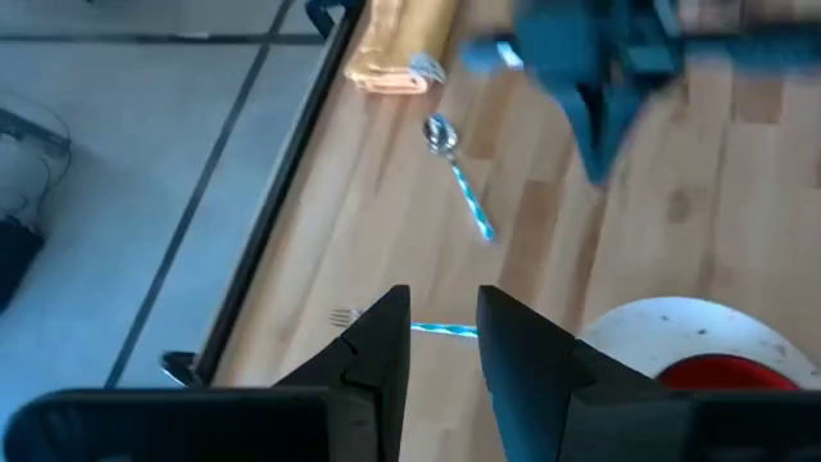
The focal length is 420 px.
1. Verify: TCP axis passes within 40 millimeters of the spoon located at 440,134.
Options: Yes | No
Yes
2. Along the approach axis, how far is the spoon located at 440,134 ahead of the jaws?
Options: 891 millimeters | 3721 millimeters | 436 millimeters | 1821 millimeters
436 millimeters
